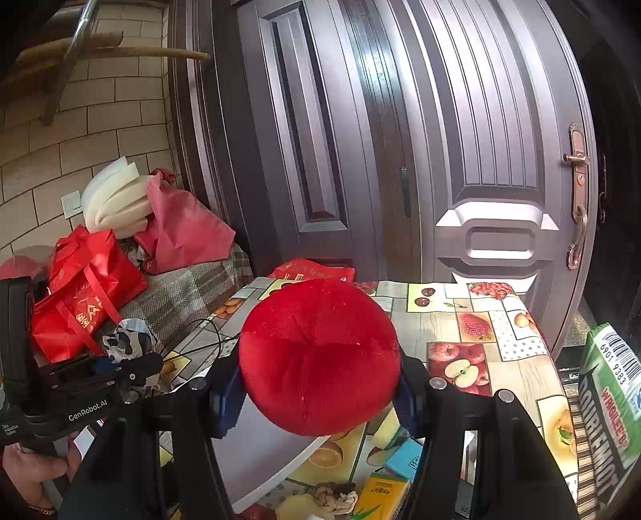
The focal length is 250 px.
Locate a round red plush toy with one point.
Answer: (320, 355)
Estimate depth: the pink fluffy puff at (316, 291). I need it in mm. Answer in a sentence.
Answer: I don't see any pink fluffy puff in this image.
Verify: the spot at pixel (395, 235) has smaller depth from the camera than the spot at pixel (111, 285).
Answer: no
